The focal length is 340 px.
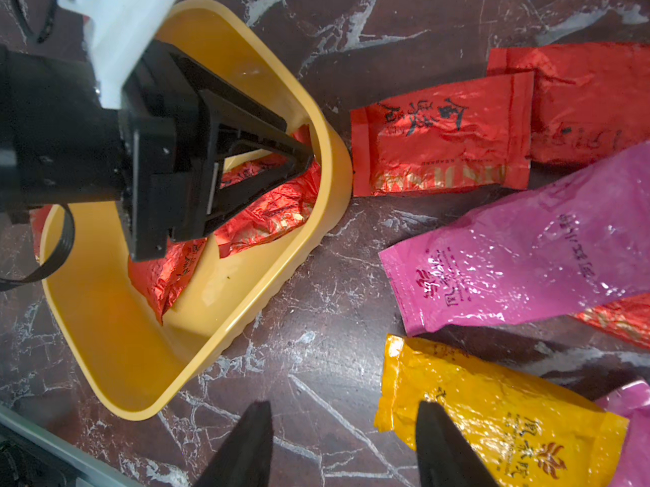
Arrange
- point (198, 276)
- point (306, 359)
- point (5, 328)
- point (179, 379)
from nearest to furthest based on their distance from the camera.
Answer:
point (179, 379), point (306, 359), point (198, 276), point (5, 328)

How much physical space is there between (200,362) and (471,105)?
0.20 meters

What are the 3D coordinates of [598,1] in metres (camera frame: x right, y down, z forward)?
(0.145, -0.120, 0.166)

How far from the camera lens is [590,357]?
0.590 feet

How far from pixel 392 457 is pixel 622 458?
126 millimetres

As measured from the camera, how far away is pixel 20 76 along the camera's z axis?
0.411 feet

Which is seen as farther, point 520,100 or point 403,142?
point 403,142

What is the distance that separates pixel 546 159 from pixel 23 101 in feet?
0.73

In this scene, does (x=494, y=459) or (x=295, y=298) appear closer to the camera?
(x=494, y=459)

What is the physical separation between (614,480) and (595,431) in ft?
0.08

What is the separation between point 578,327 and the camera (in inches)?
7.13

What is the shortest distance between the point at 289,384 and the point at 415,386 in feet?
0.35

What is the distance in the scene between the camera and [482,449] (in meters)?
0.17

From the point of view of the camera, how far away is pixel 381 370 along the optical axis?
232mm

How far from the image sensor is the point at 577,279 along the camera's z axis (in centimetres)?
14.2

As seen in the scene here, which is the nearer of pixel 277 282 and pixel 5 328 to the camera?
pixel 277 282

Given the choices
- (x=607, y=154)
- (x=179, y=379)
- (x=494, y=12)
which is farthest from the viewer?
(x=179, y=379)

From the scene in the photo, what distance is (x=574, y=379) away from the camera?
184 mm

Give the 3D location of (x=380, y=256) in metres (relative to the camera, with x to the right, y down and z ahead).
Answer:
(0.036, 0.007, 0.219)

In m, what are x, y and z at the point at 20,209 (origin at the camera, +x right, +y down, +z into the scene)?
(-0.120, -0.013, 0.140)

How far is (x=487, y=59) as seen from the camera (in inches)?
7.50

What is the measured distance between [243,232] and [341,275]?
0.07 m

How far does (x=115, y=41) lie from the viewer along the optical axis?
0.12 metres
